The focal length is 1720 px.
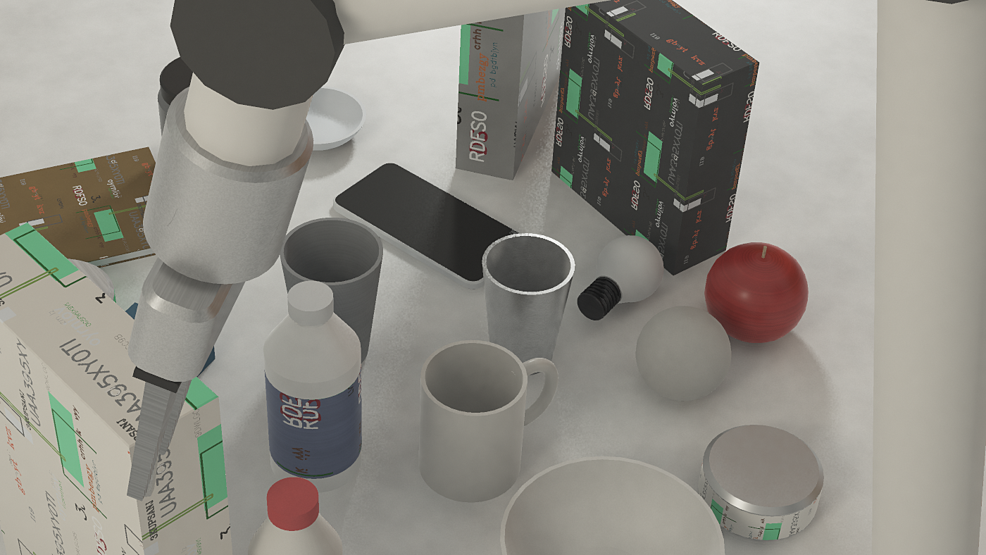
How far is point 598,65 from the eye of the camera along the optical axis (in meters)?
1.373

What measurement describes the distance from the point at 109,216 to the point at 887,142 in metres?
0.903

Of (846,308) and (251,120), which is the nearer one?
(251,120)

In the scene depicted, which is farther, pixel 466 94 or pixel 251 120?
pixel 466 94

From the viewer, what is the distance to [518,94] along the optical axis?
1420mm

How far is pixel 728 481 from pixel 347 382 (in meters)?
0.273

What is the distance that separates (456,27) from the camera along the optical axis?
1.655 meters

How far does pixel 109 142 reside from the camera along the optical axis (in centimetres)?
149.7

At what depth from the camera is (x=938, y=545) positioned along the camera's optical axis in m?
0.752

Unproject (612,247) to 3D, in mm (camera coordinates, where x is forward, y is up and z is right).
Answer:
(1349, 24, 94)

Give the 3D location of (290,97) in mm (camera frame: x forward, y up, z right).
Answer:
(638, 67, -75)

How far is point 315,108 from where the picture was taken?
1534 mm

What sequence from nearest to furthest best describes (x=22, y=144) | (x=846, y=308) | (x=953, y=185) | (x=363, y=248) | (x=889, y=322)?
(x=953, y=185), (x=889, y=322), (x=363, y=248), (x=846, y=308), (x=22, y=144)

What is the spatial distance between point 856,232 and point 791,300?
0.180 metres

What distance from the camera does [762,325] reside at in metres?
1.302

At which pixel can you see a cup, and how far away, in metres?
(526, 311), 1.250 metres

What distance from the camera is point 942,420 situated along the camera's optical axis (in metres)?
0.703

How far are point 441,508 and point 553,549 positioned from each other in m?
0.087

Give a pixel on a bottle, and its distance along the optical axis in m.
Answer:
(313,391), 1.142 m
